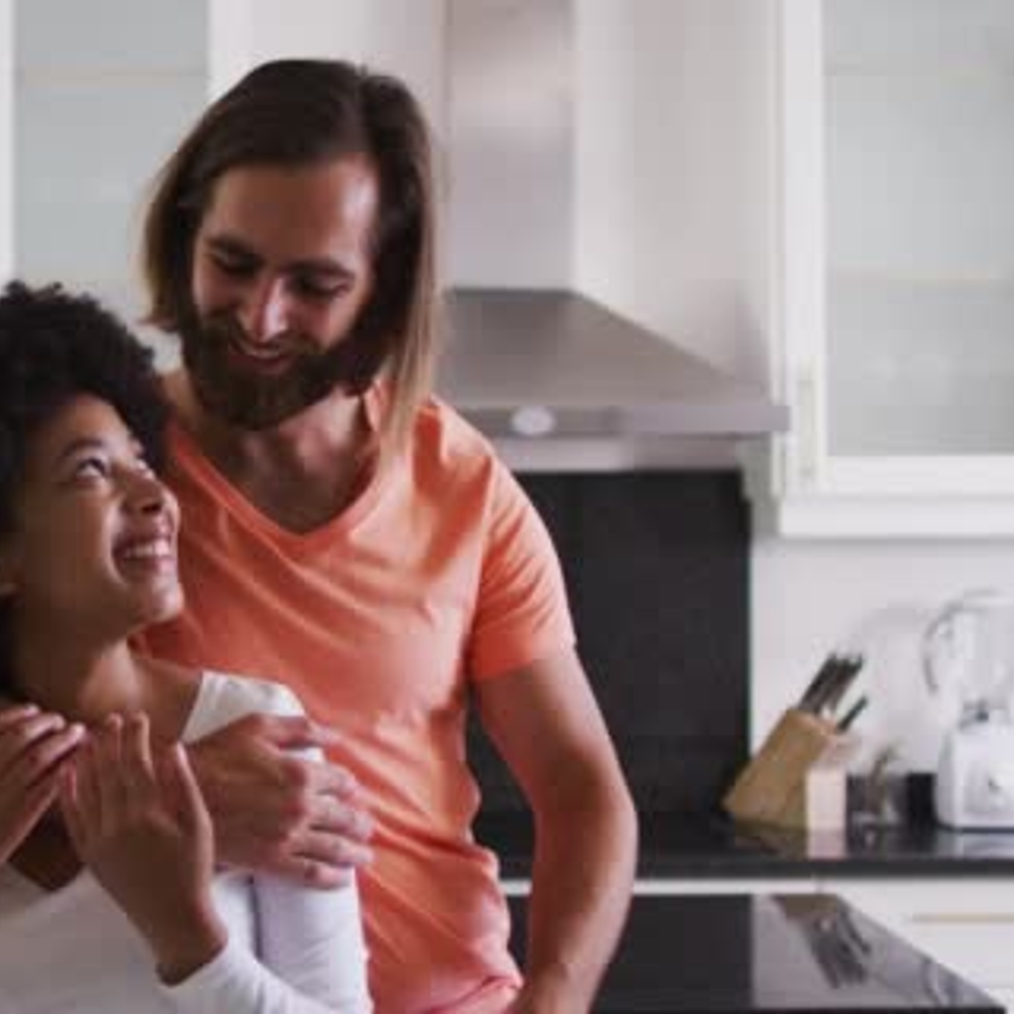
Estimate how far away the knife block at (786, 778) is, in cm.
331.4
